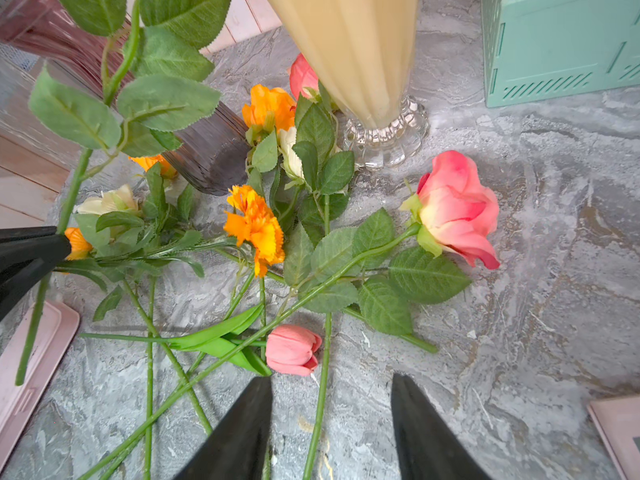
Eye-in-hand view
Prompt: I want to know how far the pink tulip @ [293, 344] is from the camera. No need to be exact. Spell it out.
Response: Twenty-two centimetres

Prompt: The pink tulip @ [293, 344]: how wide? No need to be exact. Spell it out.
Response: Four centimetres

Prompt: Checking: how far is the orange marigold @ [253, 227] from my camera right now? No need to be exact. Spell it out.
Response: Twenty-three centimetres

